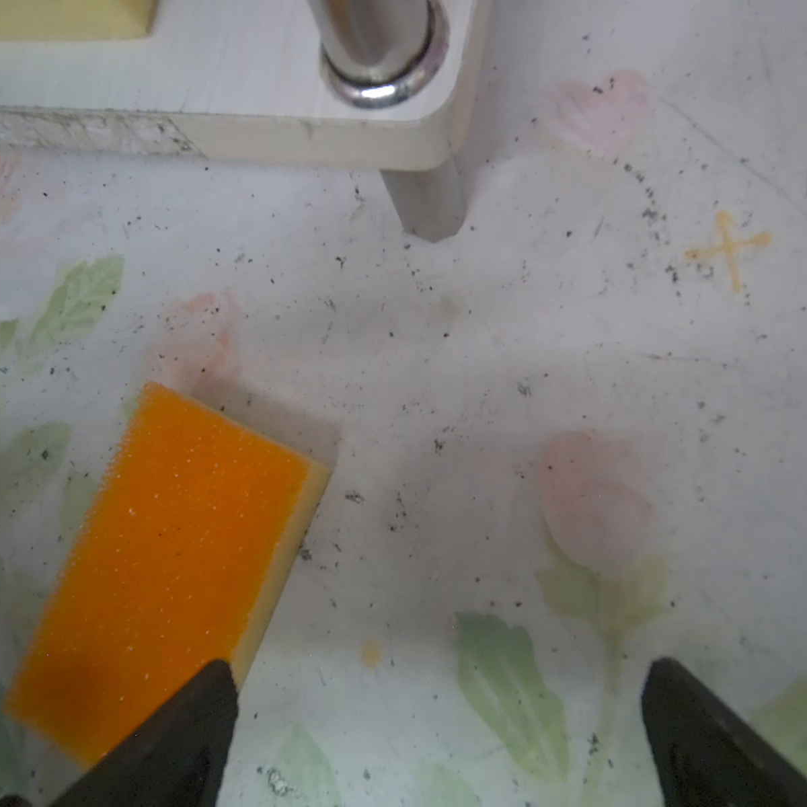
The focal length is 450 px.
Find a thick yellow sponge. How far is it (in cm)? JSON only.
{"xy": [163, 600], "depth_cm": 15.1}
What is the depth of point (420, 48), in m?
0.10
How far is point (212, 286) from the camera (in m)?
0.18
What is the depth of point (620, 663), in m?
0.14
